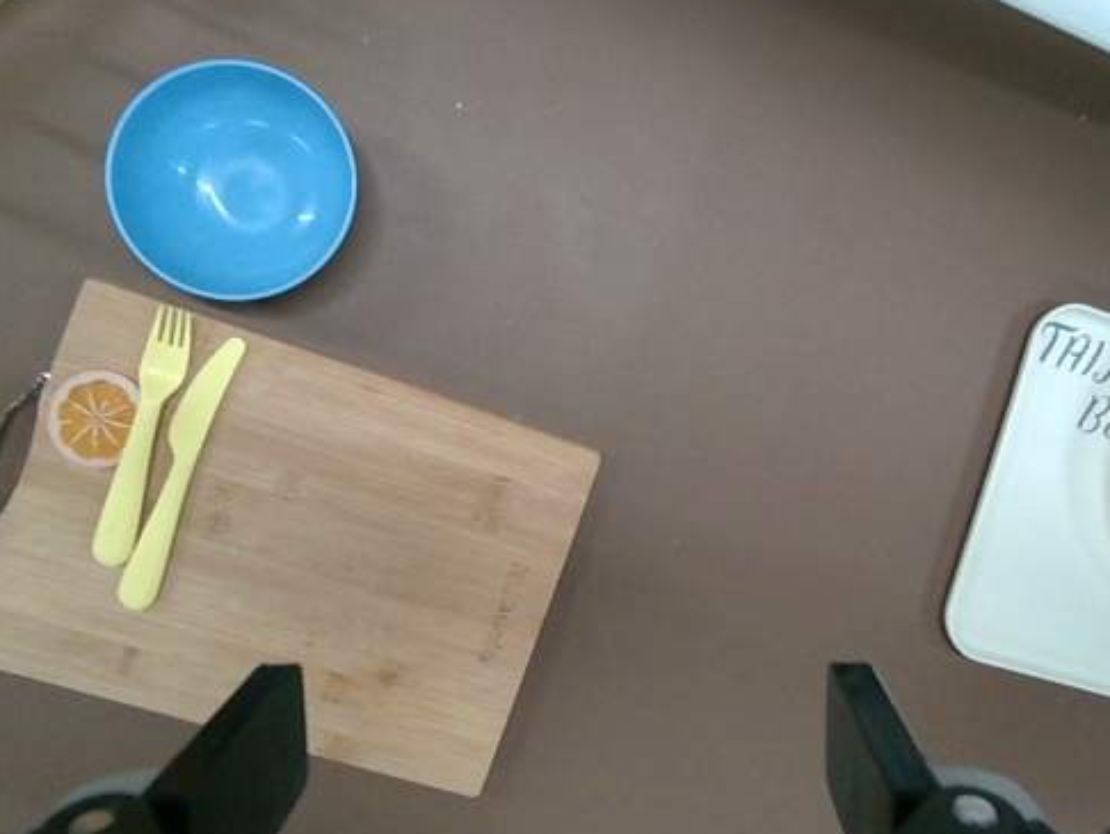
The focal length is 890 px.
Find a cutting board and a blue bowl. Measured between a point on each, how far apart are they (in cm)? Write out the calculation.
Cutting board: pixel (375, 526), depth ≈ 55.7 cm
Blue bowl: pixel (229, 172), depth ≈ 53.8 cm
Difference across the image ≈ 23.5 cm
Depth difference = 55.7 − 53.8 = 1.9 cm
Straight-line distance = √(difference across the image² + depth difference²) = √(23.5² + 1.9²) = 23.6 cm
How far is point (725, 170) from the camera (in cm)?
60.2
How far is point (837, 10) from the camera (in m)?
0.612
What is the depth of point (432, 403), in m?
0.561
